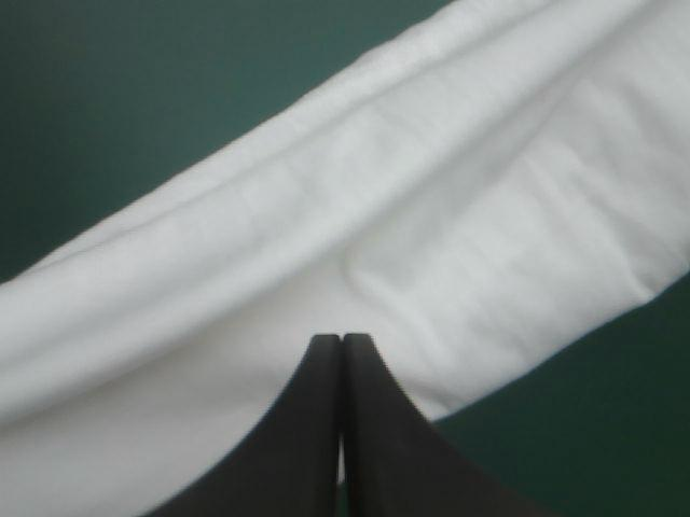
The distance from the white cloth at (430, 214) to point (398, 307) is 3.7 cm.
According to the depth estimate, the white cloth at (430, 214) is 20.2 cm from the camera.
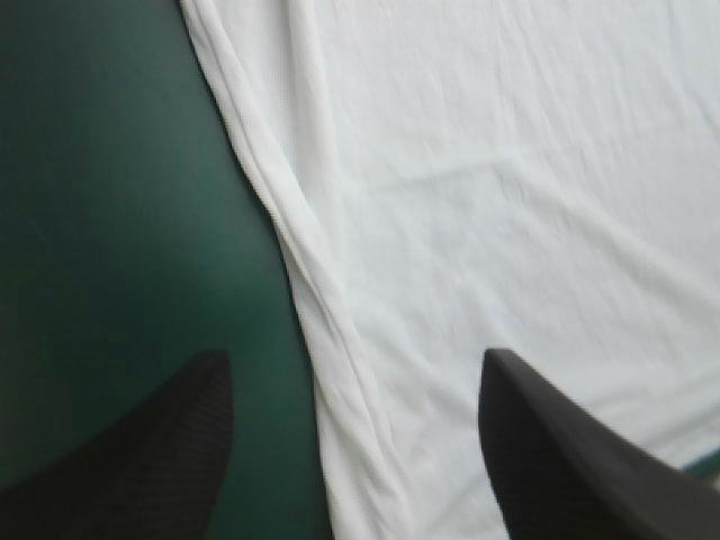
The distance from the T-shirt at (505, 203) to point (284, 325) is 13.4 cm.
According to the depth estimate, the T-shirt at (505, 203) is 29.8 cm from the camera.
